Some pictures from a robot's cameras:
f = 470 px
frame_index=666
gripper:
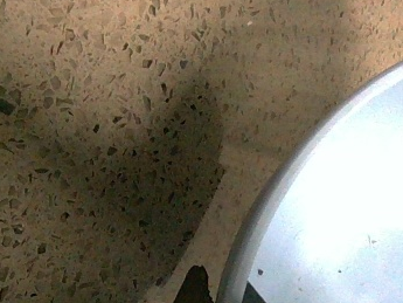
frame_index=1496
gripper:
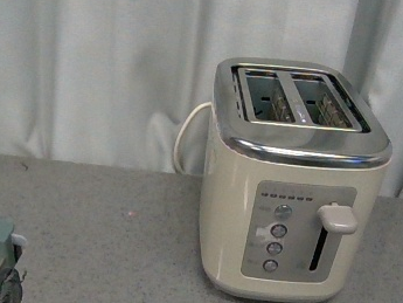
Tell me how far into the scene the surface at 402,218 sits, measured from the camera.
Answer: 63.6 centimeters
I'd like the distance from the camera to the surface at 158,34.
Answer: 59.9 centimeters
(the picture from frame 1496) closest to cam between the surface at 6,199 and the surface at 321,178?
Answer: the surface at 321,178
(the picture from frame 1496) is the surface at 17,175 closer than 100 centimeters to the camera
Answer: yes
